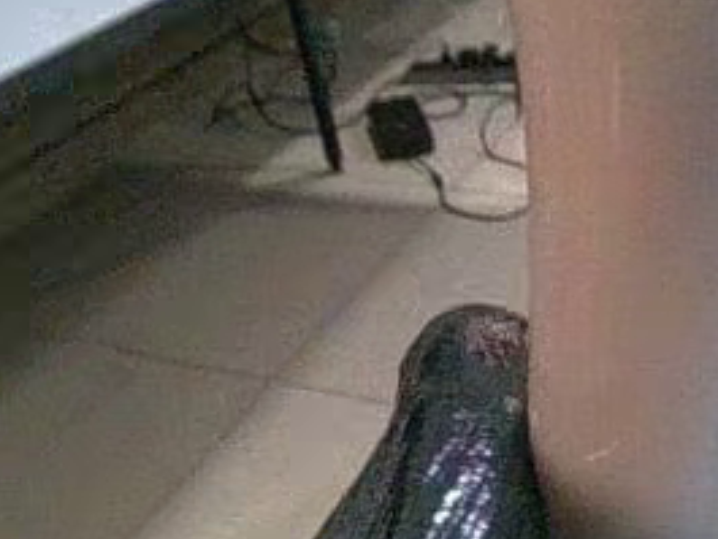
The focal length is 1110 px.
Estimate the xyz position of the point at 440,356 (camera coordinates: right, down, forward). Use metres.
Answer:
(0.006, 0.006, 0.075)

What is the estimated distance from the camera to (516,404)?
0.225ft

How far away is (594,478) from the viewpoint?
0.065 meters

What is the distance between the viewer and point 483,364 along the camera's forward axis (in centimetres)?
7.2

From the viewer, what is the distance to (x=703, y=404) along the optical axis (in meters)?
0.058

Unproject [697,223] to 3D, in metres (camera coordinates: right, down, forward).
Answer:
(0.017, -0.002, 0.054)

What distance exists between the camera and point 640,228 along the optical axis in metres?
0.055

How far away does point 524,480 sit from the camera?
6.5cm

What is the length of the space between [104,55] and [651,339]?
54.8cm

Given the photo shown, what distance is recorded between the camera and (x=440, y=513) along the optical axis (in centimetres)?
6.1

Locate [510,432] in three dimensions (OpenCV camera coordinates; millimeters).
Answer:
(9, 10, 67)

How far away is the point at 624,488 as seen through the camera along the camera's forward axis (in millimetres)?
63

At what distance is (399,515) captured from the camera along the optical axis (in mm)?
62
